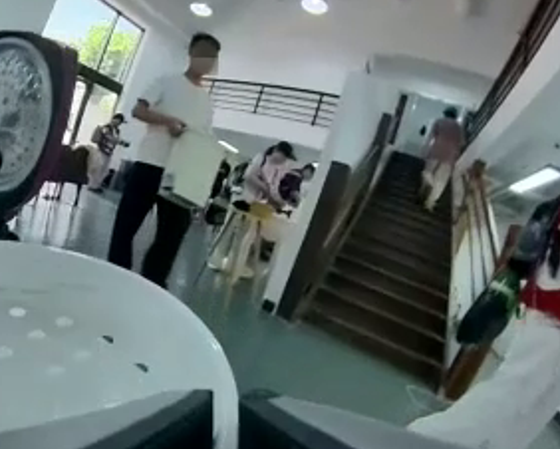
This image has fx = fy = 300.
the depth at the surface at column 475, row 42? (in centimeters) Roughly 520.3 centimeters from the viewpoint.
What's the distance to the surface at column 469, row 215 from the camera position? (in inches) Its depth is about 137.2 inches.
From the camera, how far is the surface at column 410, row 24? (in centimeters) Close to 559.1 centimeters.
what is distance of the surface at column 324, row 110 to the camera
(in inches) It's roughly 248.6 inches from the lens.
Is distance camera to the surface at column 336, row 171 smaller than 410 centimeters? yes
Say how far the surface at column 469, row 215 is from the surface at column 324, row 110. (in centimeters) They're about 390.1 centimeters apart.
